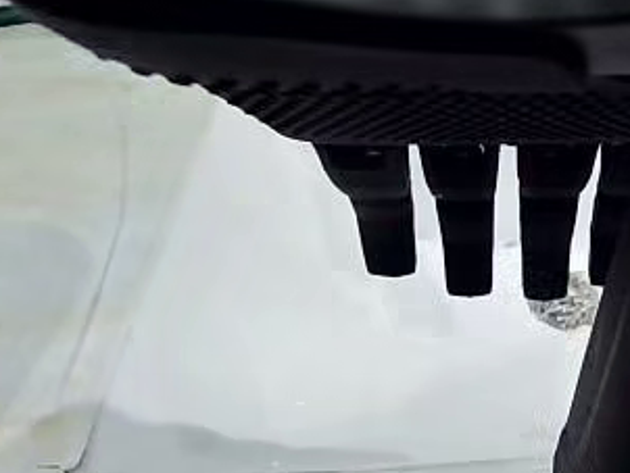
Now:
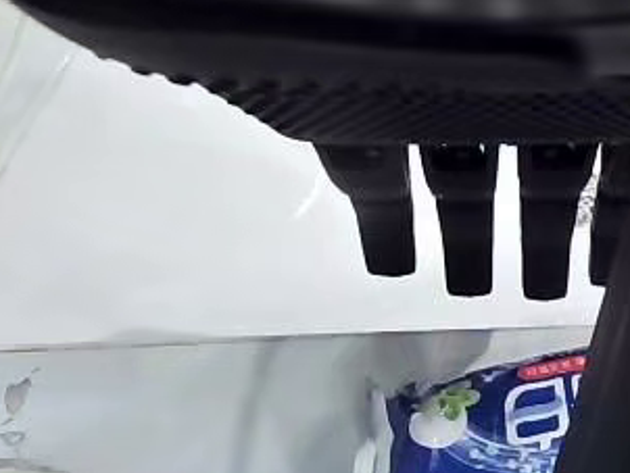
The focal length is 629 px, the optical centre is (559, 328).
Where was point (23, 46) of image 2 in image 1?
[130, 217]
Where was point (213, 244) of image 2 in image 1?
[306, 391]
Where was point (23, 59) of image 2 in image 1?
[133, 227]
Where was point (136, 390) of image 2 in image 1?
out of view
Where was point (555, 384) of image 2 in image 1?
out of view
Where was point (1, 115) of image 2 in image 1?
[122, 279]
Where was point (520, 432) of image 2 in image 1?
out of view
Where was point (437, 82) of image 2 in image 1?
on the gripper
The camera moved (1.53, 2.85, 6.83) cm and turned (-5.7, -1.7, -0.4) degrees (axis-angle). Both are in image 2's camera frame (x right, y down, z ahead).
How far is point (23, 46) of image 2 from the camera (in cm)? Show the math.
Same point in image 1: (130, 217)
Lens distortion: small
Corrected for the turn = (130, 217) rotated by (5.7, 1.7, 0.4) degrees = (148, 151)
Shift in x = 148 - 23 = 125 px
Pixels from centre = 148 - 559 = -411 px
Depth = (focal length · move right - pixels from centre · move ahead) / shift = (629 · 1.53 - (-411) · 6.83) / 125 = (962.37 - (-2807.13)) / 125 = 3769.5 / 125 = 30.2 cm
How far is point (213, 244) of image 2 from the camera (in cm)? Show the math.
Same point in image 1: (306, 391)
Lens distortion: small
Corrected for the turn = (306, 391) rotated by (5.7, 1.7, 0.4) degrees = (328, 326)
Shift in x = 328 - 213 = 115 px
Pixels from centre = 328 - 559 = -231 px
Depth = (focal length · move right - pixels from centre · move ahead) / shift = (629 · 1.53 - (-231) · 6.83) / 115 = (962.37 - (-1577.73)) / 115 = 2540.1 / 115 = 22.1 cm
